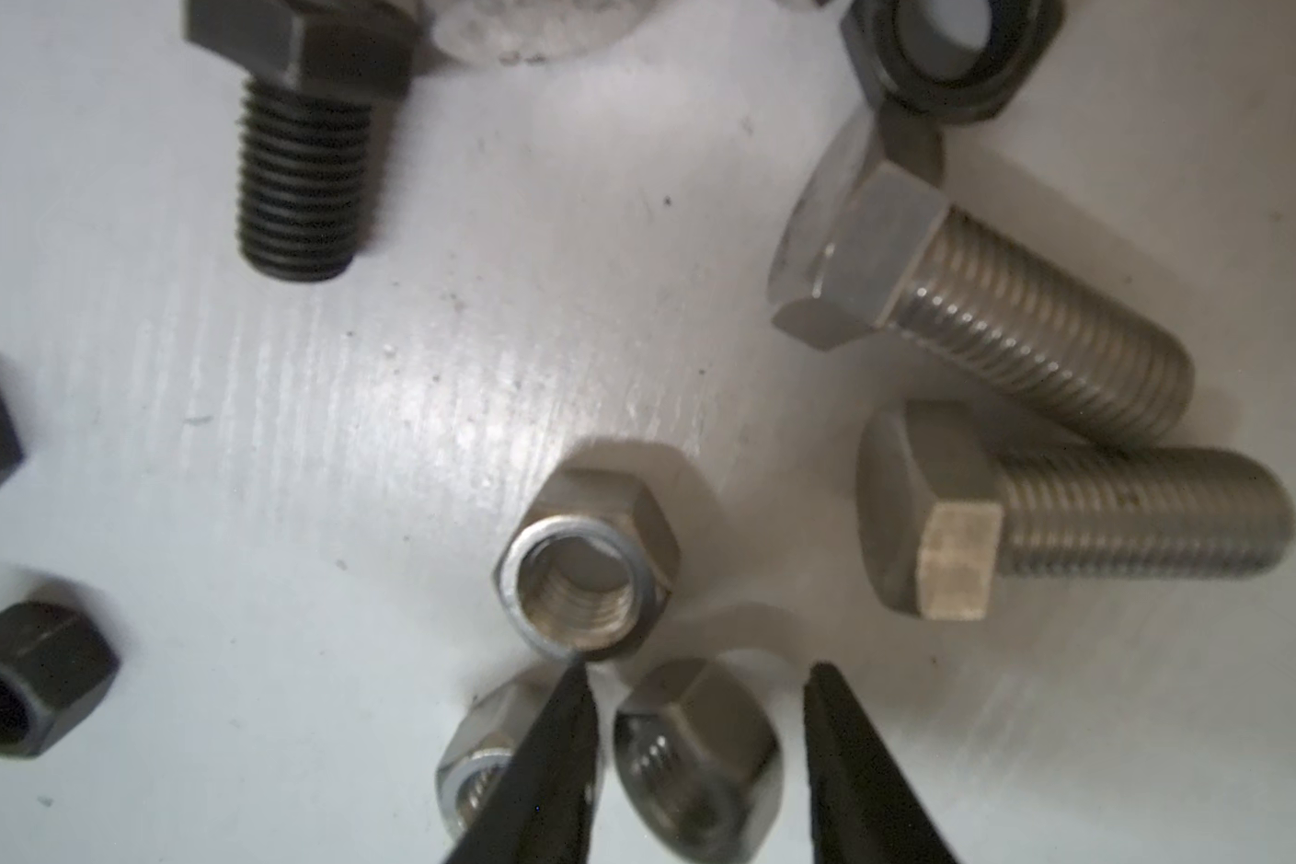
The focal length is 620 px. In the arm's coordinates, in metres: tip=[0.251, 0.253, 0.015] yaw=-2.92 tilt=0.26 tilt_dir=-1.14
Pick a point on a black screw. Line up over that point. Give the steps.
Black screw: pixel (303, 108)
Where the gripper would land: (690, 711)
Gap right in the picture ≈ -0.046 m
Gap up in the picture ≈ 0.081 m
Picture right, in the arm's axes = (cos(yaw), sin(yaw)) = (cos(-2.92), sin(-2.92)) = (-0.976, -0.220)
Picture up, in the arm's axes = (-sin(yaw), cos(yaw)) = (0.220, -0.976)
Move = gap right × picture right + gap up × picture up = -0.046 × (-0.976, -0.220) + 0.081 × (0.220, -0.976) = (0.063, -0.069) m
Target = tip + move = (0.251, 0.253) + (0.063, -0.069) = (0.314, 0.184) m
Length of the move = √(0.063² + (-0.069)²) = 0.093 m
Lined up before the move (within 0.02 m)? 0.093 ≥ 0.02, so no
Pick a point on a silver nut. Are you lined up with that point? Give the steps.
Silver nut: pixel (698, 766)
Where the gripper would land: (690, 711)
Gap right in the picture ≈ 0.002 m
Gap up in the picture ≈ -0.005 m
Picture right, in the arm's axes = (cos(yaw), sin(yaw)) = (cos(-2.92), sin(-2.92)) = (-0.976, -0.220)
Picture up, in the arm's axes = (-sin(yaw), cos(yaw)) = (0.220, -0.976)
Move = gap right × picture right + gap up × picture up = 0.002 × (-0.976, -0.220) + (-0.005) × (0.220, -0.976) = (-0.003, 0.004) m
Target = tip + move = (0.251, 0.253) + (-0.003, 0.004) = (0.248, 0.257) m
Length of the move = √((-0.003)² + 0.004²) = 0.005 m
Lined up (within 0.02 m)? 0.005 < 0.02, so yes
